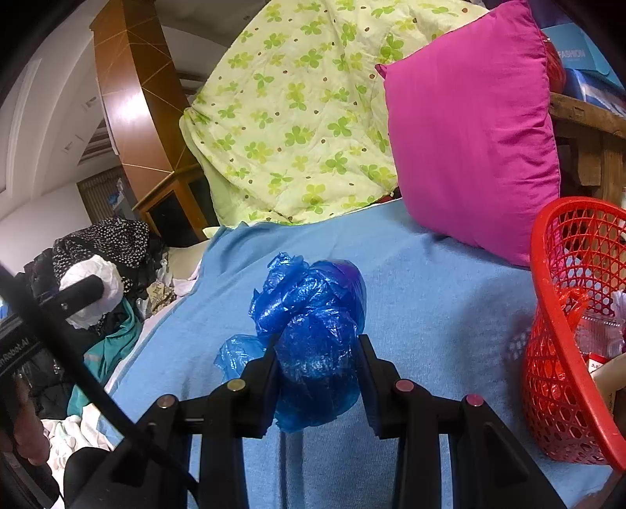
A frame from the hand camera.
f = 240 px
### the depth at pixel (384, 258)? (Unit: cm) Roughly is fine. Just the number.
40

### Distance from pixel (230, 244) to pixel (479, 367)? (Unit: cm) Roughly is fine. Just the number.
75

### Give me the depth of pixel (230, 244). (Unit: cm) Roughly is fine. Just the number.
76

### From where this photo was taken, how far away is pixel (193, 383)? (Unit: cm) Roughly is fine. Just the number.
33

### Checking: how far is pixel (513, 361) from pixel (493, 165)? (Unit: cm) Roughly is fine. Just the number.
22

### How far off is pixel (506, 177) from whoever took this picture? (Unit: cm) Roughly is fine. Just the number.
20

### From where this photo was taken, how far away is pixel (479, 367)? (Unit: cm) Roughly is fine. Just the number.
19

